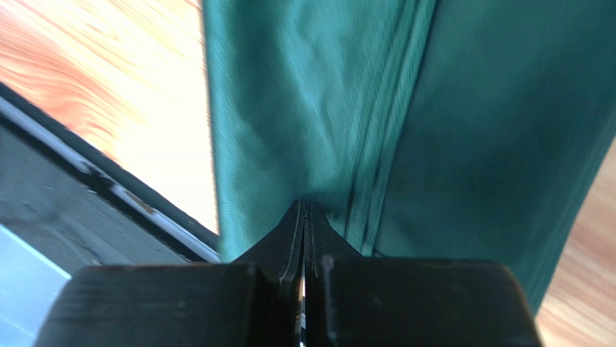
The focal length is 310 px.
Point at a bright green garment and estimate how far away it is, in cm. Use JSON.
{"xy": [411, 112], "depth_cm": 12.4}
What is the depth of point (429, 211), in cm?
14.0
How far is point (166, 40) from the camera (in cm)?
15.0
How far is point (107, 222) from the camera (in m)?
0.233
